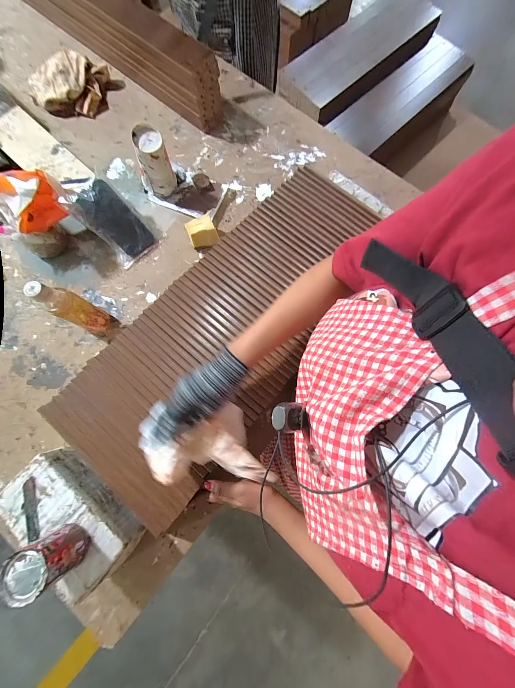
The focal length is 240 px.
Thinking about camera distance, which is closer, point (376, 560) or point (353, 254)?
point (376, 560)

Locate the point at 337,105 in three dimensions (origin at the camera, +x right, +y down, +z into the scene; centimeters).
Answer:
(46.9, -139.4, 141.5)

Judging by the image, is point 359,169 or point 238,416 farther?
point 359,169

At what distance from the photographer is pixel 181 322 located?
46.6 cm

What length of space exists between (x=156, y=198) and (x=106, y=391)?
52.6 centimetres

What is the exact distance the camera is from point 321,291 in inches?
13.71

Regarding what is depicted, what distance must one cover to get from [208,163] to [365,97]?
4.805ft

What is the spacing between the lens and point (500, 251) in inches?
5.56

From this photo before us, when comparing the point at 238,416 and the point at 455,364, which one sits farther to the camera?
the point at 238,416

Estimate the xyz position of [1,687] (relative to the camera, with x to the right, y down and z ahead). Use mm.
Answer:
(-1138, 1528, 1087)

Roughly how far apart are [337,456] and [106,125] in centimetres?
103.1

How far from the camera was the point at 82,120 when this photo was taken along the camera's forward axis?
2.381 feet

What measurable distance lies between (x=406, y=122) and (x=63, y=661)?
3.418 m

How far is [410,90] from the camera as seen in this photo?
1.516 meters

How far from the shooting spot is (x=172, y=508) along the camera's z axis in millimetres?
385

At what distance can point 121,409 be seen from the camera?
426 mm

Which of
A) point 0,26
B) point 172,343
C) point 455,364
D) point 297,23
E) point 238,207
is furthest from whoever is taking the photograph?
point 297,23

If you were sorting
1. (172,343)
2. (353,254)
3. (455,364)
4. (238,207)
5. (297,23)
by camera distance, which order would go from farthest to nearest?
(297,23) → (238,207) → (172,343) → (353,254) → (455,364)

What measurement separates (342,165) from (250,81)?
387 mm

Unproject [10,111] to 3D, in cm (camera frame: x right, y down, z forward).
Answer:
(-62.5, -58.8, 64.3)

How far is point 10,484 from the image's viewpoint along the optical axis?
419 millimetres

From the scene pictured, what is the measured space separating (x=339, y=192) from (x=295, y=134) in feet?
1.052

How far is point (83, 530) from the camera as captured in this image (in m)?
0.389
